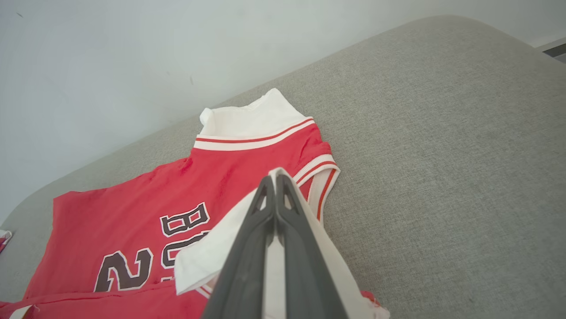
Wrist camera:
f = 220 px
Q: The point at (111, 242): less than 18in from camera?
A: yes
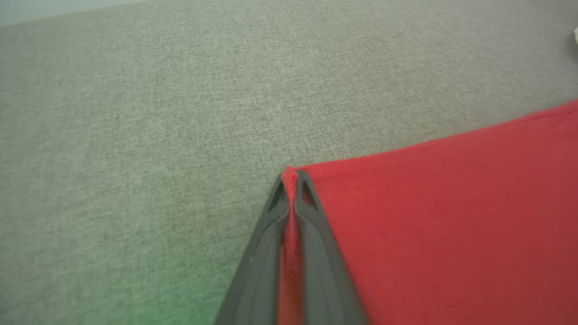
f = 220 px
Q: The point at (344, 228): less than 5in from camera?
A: yes
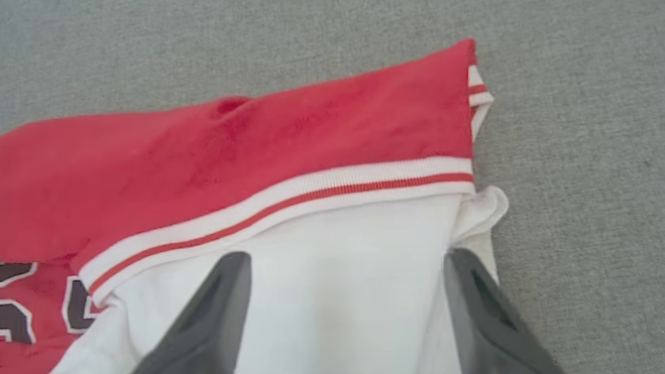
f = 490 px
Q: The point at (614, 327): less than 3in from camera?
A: no
